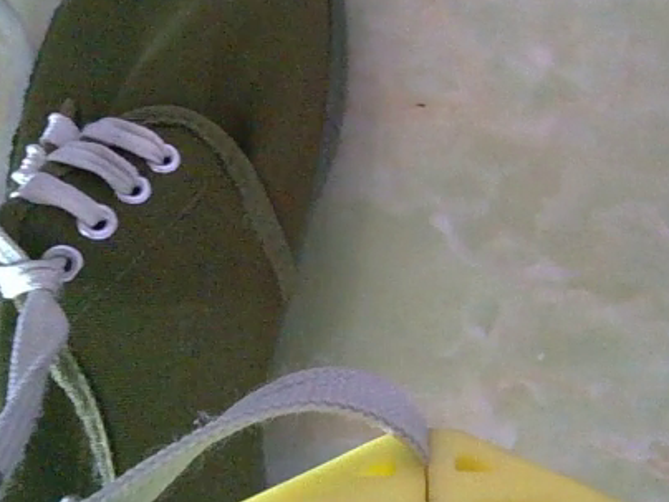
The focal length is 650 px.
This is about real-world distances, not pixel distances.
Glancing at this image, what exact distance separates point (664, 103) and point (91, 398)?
0.179m

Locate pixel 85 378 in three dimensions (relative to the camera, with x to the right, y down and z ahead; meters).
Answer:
(-0.056, 0.028, 0.155)

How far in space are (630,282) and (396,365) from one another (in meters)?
0.075

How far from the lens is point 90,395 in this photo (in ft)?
0.509

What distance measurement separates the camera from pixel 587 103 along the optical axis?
195 millimetres

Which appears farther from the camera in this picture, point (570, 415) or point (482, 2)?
point (482, 2)

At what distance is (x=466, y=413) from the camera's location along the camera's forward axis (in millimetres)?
194

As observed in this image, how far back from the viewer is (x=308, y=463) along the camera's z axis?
20.6cm

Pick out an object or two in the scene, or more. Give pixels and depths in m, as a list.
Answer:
- shoe [194, 60]: 0.182 m

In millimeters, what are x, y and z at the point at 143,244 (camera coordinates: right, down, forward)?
(-45, -2, 159)

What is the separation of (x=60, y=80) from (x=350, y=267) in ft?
0.335

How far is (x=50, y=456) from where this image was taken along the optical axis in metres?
0.173

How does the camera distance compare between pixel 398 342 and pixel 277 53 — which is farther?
pixel 398 342

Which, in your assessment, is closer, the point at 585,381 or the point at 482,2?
the point at 585,381

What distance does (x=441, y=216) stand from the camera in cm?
20.3

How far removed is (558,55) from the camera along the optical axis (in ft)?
0.652

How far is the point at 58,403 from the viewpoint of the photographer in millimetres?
165

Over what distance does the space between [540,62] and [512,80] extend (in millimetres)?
11
